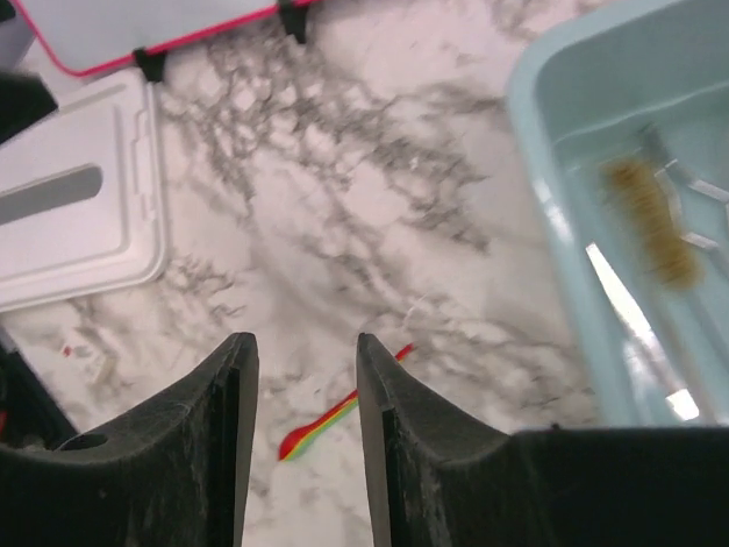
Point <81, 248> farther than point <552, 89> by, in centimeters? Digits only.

22.0

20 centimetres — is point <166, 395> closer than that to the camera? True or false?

true

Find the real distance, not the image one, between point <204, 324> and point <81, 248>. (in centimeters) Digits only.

15.4

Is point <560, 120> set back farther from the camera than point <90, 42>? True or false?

false

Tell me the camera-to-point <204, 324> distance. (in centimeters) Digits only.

44.3

